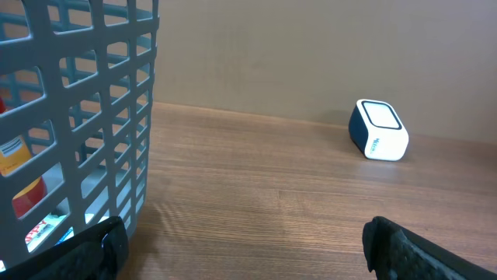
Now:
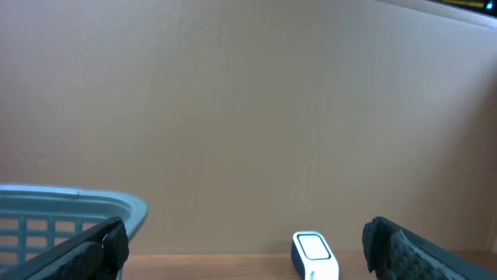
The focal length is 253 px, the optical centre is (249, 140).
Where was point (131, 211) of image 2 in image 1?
out of view
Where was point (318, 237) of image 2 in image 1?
[387, 107]
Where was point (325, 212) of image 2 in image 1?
[400, 83]
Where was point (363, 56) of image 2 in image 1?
out of view
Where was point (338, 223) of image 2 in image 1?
[412, 99]
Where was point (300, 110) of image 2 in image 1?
out of view
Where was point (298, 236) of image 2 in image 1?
[363, 102]
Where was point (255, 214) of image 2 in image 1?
[313, 74]
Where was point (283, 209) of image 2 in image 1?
[348, 72]
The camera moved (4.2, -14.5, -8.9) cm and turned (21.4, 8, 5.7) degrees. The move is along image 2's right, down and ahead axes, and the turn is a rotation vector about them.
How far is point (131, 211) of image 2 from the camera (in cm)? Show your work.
Same point in image 1: out of view, so can't triangulate
Depth: about 30.7 cm
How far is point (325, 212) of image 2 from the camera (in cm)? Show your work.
Same point in image 1: (400, 83)
Lens distortion: small
With the camera's turn undone = (400, 83) rotated by (-21.4, -8, -5.7) degrees = (352, 167)
Disparity in y = 167 - 212 = -45 px
Pixels from centre = 167 - 140 = 27 px
Depth = (focal length * move down - pixels from centre * move ahead) / disparity = (253 * (-14.5) - 27 * (-8.9)) / (-45) = (-3668.5 - (-240.3)) / (-45) = -3428.2 / (-45) = 76.2 cm
